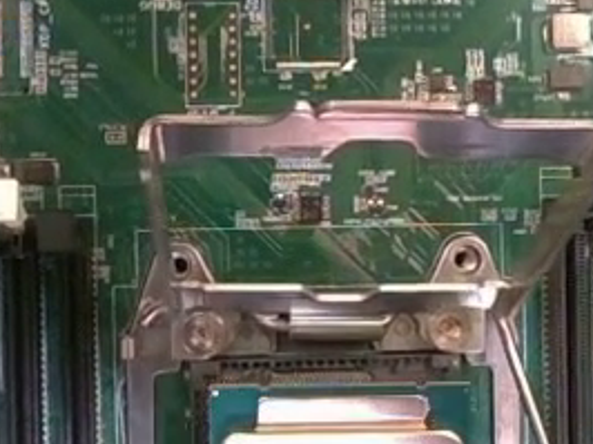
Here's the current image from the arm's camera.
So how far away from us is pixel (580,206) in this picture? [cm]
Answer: Approximately 16.0 centimetres.
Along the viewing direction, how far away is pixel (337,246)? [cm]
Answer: Depth: 17.3 centimetres.
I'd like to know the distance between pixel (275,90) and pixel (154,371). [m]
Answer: 0.059 metres
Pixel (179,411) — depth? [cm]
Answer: That's 16.9 centimetres.
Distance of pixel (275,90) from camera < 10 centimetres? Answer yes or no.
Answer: no
